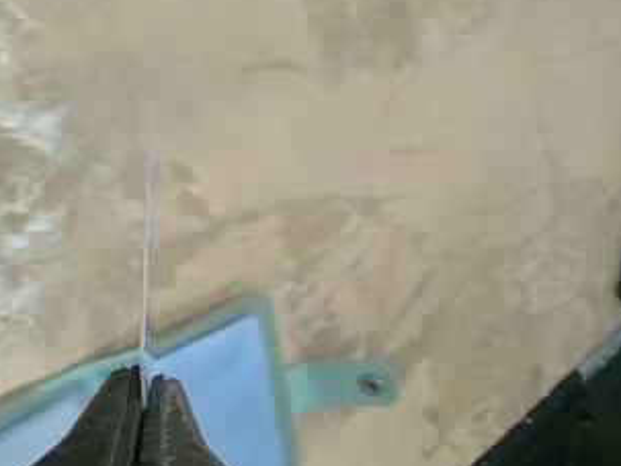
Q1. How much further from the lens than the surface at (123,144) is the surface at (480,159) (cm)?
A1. Depth difference is 15.9 cm.

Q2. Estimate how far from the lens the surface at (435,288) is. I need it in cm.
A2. I'd say 41.3 cm.

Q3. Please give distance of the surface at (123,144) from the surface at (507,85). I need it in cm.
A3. 25.1 cm

